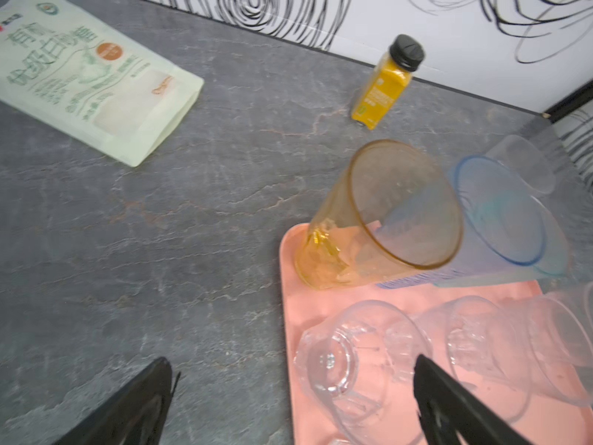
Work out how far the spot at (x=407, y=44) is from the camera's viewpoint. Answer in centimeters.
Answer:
30.0 centimeters
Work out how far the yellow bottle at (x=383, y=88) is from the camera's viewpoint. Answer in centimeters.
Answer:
32.8 centimeters
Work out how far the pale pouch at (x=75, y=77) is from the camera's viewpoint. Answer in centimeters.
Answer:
25.2 centimeters
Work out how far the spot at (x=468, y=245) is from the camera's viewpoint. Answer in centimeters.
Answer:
16.8 centimeters
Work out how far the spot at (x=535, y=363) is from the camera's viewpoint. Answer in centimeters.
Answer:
20.4 centimeters
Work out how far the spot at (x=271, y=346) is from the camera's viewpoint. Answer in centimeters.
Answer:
23.1 centimeters
